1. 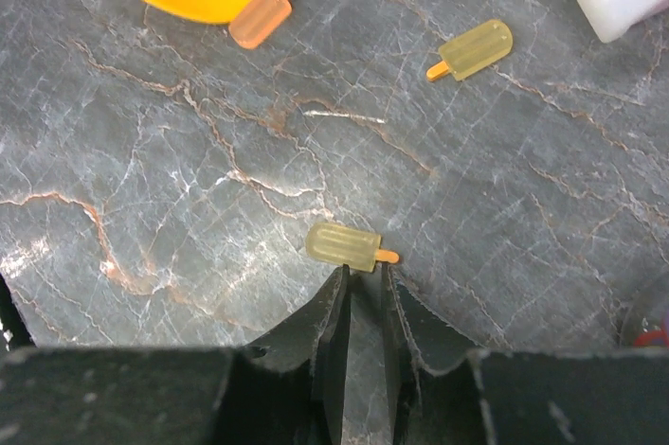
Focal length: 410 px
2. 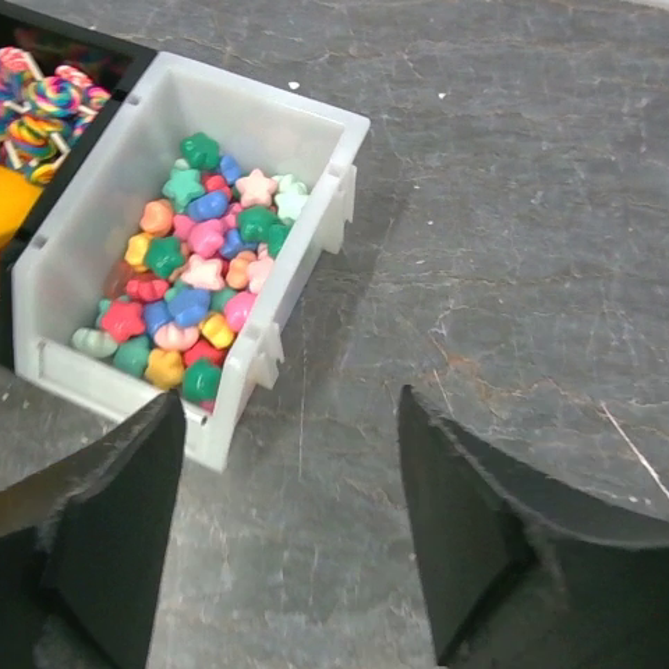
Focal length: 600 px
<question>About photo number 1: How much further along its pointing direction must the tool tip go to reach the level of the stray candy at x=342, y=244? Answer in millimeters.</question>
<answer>Roughly 13 millimetres.</answer>
